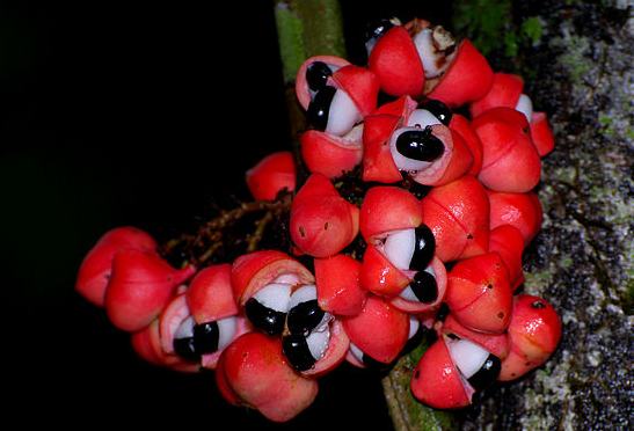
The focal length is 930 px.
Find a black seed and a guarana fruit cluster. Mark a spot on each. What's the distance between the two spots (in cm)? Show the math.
Black seed: pixel (420, 145), depth ~ 20.6 cm
Guarana fruit cluster: pixel (400, 224), depth ~ 20.3 cm
Offset across the image ~ 1.8 cm
Depth offset = 20.6 - 20.3 = 0.3 cm
Straight-line distance = sqrt(offset across the image**2 + depth offset**2) = sqrt(1.8**2 + 0.3**2) = 1.8 cm
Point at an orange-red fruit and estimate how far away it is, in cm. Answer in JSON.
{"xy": [263, 378], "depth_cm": 21.8}
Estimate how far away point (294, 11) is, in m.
0.262
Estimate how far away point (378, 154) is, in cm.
21.1
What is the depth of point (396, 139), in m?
0.210
